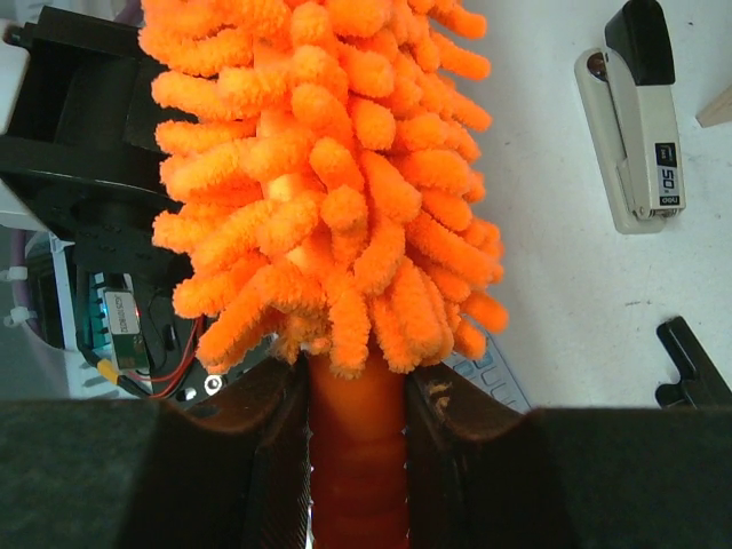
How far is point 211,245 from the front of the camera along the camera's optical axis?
88 mm

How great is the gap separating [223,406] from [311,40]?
6.9 cm

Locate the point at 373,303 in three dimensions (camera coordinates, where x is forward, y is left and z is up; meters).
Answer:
(0.093, -0.002, -0.005)

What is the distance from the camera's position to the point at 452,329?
0.106m

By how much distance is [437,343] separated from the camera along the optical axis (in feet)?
0.287

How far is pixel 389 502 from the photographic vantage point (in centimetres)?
10.1

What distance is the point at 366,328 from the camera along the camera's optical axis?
91 mm

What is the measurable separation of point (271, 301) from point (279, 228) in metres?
0.014

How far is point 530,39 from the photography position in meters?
0.357

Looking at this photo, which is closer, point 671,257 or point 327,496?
point 327,496

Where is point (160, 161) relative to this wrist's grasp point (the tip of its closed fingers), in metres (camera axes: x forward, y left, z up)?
(0.006, 0.069, 0.058)

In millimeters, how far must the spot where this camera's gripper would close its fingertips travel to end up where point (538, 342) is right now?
173

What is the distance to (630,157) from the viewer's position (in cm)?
29.5

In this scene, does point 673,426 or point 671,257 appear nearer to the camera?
point 673,426

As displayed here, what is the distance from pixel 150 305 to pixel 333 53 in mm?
228

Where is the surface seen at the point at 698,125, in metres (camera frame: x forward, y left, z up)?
(0.338, -0.251, 0.116)

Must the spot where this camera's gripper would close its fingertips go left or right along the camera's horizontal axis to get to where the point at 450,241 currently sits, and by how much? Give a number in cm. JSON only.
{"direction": "right", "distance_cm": 2.0}

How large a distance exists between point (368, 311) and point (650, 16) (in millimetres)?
319

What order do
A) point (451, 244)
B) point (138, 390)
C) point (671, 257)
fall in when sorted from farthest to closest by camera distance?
1. point (671, 257)
2. point (138, 390)
3. point (451, 244)

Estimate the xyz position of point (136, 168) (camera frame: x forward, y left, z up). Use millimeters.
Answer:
(152, 77, 37)

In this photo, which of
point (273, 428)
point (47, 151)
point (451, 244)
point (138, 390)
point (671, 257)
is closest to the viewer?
point (273, 428)

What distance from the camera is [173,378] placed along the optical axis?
25.4 centimetres

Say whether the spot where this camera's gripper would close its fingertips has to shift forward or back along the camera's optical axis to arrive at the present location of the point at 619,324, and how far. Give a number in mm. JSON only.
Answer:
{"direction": "forward", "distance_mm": 138}

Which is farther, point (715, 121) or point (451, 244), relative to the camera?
point (715, 121)

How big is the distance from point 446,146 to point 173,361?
219 millimetres

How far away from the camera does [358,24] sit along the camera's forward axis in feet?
0.277
